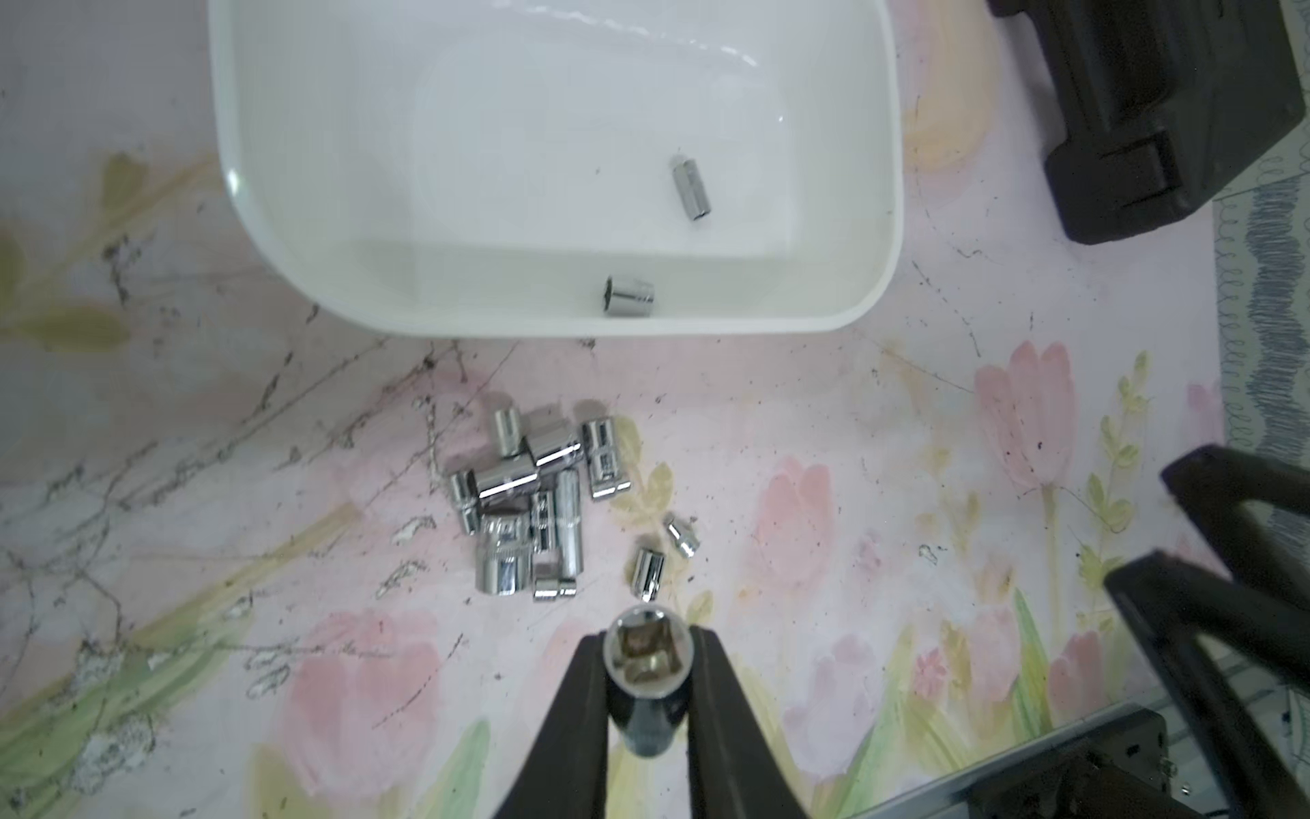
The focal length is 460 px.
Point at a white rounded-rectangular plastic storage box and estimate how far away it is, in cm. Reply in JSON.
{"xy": [452, 143], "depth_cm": 19.8}
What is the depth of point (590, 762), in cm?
5.8
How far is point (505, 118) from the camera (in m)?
0.205
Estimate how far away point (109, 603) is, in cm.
16.2
